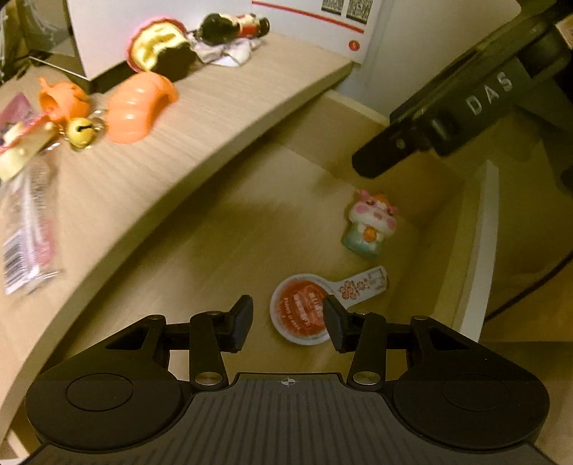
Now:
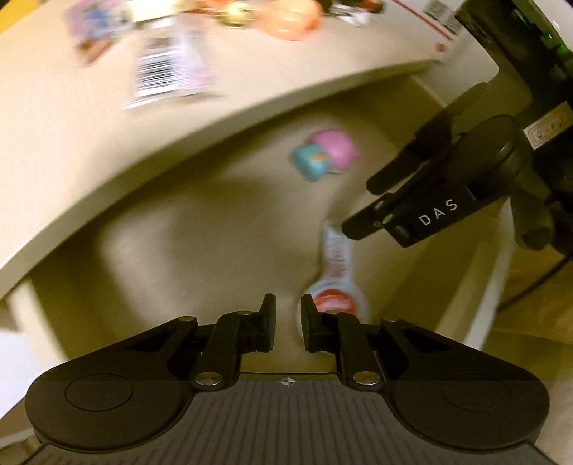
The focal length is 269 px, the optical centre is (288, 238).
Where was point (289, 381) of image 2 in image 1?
on the gripper
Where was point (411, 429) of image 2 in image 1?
on the gripper
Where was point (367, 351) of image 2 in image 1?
on the gripper
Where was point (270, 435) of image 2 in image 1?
on the gripper
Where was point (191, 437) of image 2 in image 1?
on the gripper
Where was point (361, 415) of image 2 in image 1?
on the gripper
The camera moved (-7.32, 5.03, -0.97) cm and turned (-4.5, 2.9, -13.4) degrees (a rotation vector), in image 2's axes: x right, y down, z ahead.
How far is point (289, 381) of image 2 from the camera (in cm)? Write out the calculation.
Same point in image 1: it moves with the camera, so can't triangulate
Depth by eye ≈ 6.1 cm
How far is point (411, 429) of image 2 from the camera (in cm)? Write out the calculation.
Same point in image 1: it moves with the camera, so can't triangulate
Depth by eye ≈ 4.0 cm
